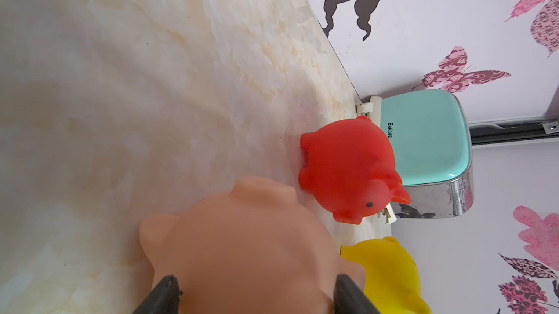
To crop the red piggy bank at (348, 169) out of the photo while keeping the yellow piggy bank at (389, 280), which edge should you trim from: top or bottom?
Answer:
top
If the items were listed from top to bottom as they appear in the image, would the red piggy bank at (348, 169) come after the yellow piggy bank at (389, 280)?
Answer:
no
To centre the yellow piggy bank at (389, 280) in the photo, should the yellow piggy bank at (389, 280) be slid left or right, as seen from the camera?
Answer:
left
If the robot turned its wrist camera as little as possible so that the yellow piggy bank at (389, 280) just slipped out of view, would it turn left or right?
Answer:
left
